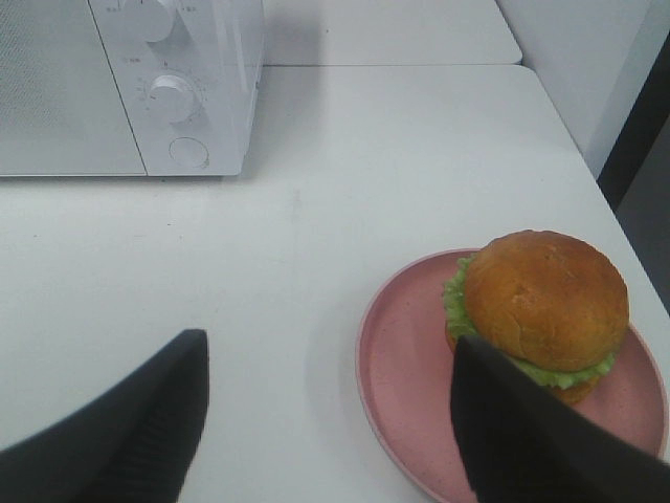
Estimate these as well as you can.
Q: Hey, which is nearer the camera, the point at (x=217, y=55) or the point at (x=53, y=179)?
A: the point at (x=217, y=55)
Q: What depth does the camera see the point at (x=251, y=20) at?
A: around 548 millimetres
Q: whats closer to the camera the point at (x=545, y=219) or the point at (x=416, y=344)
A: the point at (x=416, y=344)
